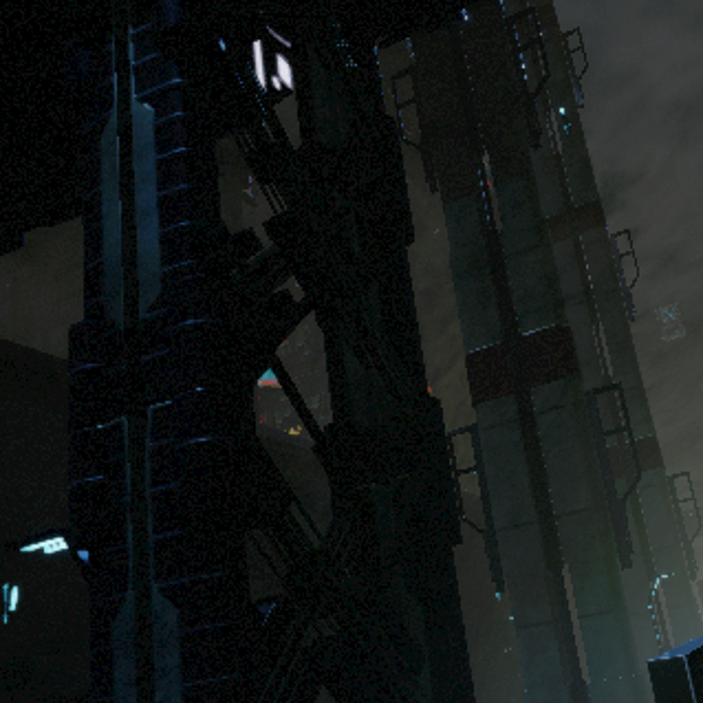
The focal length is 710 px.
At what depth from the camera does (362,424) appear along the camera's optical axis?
642 centimetres

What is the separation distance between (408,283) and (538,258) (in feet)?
26.3

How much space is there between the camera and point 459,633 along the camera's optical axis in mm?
5414

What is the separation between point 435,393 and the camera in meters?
77.4

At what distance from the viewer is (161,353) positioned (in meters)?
4.15

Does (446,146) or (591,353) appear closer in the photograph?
(446,146)

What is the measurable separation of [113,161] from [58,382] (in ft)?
55.9

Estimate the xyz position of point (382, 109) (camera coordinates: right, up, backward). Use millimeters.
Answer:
(391, 2404, -7609)

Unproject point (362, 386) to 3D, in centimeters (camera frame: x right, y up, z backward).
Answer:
(14, -33, -654)

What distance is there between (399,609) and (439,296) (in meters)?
76.2

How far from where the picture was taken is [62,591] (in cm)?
1800

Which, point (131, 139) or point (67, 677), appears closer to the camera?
point (131, 139)

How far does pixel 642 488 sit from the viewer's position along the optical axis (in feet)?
69.4

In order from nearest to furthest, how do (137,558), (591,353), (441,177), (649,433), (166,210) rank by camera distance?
1. (137,558)
2. (166,210)
3. (441,177)
4. (649,433)
5. (591,353)

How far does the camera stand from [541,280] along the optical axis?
13838 mm

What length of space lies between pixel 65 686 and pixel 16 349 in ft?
28.5

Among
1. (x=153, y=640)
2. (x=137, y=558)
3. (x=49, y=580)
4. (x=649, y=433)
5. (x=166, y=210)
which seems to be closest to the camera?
(x=153, y=640)

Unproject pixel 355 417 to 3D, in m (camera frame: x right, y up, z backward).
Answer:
(0.08, -0.61, -6.49)

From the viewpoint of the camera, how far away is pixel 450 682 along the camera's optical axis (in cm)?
525

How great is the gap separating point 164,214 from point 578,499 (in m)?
9.75

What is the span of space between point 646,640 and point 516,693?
2041cm

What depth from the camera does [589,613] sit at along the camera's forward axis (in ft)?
37.2

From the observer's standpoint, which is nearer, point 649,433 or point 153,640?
point 153,640
